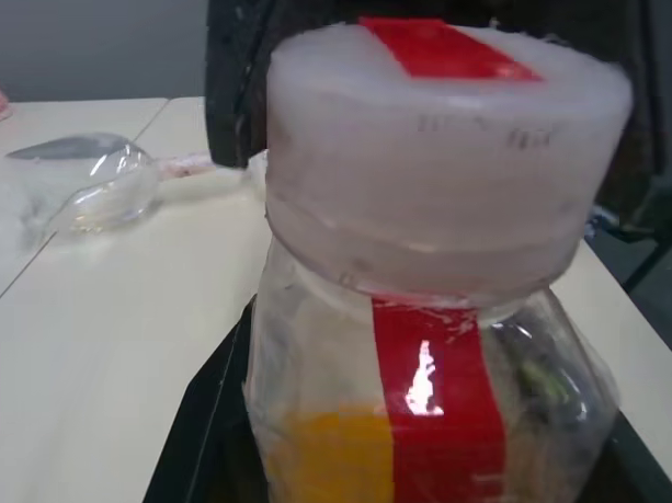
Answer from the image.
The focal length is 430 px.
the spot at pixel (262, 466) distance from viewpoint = 62 mm
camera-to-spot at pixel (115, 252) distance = 318 mm
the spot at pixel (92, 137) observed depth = 337 mm
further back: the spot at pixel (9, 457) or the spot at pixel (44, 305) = the spot at pixel (44, 305)
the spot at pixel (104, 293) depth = 284 mm
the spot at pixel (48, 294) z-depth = 285 mm
